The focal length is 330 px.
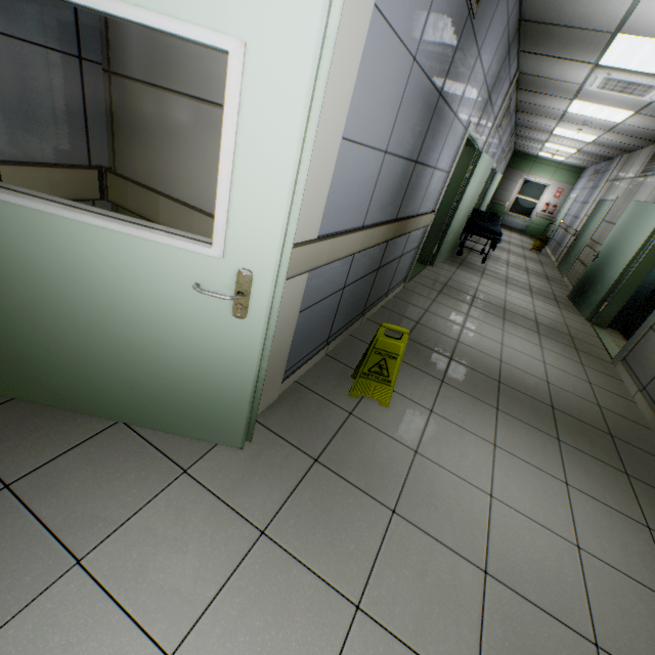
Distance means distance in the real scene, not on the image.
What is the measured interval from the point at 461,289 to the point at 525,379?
2511 mm

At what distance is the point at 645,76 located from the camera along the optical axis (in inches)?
163

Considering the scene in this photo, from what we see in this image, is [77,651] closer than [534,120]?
Yes

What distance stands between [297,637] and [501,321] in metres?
4.59

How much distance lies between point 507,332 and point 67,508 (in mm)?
4765

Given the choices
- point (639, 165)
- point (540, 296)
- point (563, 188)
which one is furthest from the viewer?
point (563, 188)

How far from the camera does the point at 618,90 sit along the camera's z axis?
4.72m

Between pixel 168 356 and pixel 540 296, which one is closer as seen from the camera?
pixel 168 356

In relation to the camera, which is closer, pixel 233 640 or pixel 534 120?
pixel 233 640

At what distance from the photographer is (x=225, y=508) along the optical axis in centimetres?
157

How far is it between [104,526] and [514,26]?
19.0 feet

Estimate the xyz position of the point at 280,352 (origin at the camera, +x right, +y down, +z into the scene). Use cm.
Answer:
(-28, 15, 199)

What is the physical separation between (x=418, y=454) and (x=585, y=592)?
1008 millimetres

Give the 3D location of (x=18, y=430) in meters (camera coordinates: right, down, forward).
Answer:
(-1.53, 0.51, 1.63)

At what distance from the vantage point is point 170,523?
1.45 meters

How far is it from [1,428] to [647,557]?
3.63 m

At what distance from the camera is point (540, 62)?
4742 millimetres

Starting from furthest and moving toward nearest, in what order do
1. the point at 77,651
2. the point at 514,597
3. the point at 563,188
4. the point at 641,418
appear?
1. the point at 563,188
2. the point at 641,418
3. the point at 514,597
4. the point at 77,651

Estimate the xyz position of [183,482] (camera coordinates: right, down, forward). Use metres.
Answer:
(-0.71, 0.77, 1.62)

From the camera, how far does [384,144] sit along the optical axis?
2041 millimetres

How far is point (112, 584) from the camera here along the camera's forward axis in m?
1.23

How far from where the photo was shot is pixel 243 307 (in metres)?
1.37

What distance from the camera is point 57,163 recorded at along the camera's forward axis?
66.5 inches
